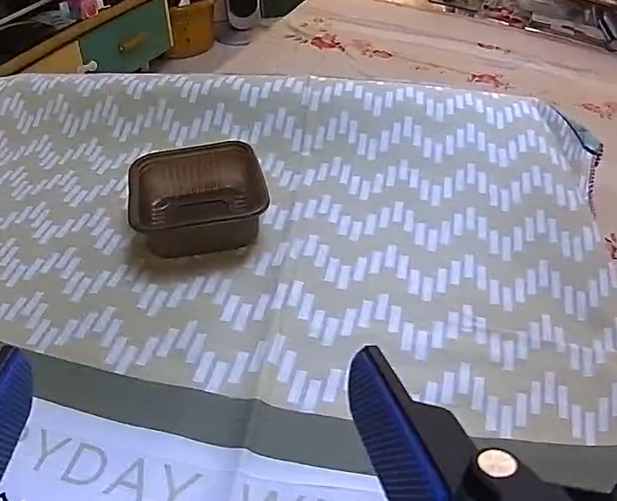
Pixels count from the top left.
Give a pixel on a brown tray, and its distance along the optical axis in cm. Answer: (200, 196), 27.4 cm
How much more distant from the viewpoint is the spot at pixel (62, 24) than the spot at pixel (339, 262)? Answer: 127.1 cm
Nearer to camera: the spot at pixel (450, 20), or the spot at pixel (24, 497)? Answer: The spot at pixel (24, 497)
